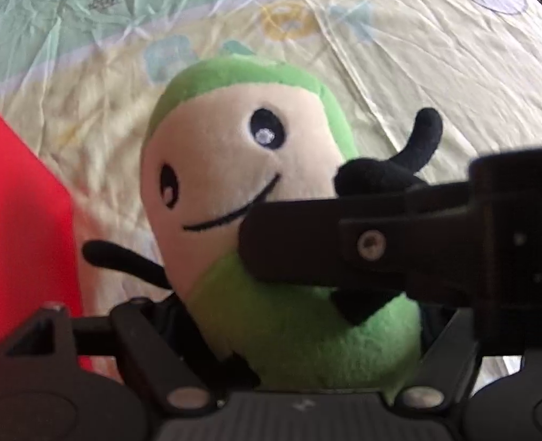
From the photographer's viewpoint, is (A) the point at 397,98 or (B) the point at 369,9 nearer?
(A) the point at 397,98

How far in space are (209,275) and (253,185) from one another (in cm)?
2.6

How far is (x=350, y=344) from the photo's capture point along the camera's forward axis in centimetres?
9.7

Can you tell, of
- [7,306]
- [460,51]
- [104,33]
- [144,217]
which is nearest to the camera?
[7,306]

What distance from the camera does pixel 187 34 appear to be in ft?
0.84

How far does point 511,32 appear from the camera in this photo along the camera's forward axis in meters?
0.24

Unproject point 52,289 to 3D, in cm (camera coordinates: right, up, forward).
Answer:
(-10.3, -3.4, 16.5)

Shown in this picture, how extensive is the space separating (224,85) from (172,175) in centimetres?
3.0

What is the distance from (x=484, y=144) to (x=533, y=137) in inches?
1.56

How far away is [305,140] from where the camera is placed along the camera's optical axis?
0.338 feet

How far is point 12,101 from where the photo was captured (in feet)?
0.82

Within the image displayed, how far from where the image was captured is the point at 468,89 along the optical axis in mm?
226

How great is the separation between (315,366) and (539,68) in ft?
0.89

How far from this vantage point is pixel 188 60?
24.7cm

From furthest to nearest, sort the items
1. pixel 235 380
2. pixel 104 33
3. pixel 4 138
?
pixel 104 33
pixel 4 138
pixel 235 380

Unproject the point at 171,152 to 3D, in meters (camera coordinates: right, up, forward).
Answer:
(-0.029, 0.019, 0.111)

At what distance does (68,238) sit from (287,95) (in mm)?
155

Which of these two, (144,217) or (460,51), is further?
(460,51)

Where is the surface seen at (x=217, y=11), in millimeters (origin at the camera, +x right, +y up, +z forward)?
(-43, 152, 263)

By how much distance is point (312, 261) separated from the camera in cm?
8.5

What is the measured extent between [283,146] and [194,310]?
0.05m

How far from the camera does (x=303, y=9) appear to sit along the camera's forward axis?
25.8 cm

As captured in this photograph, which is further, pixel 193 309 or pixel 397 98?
pixel 397 98
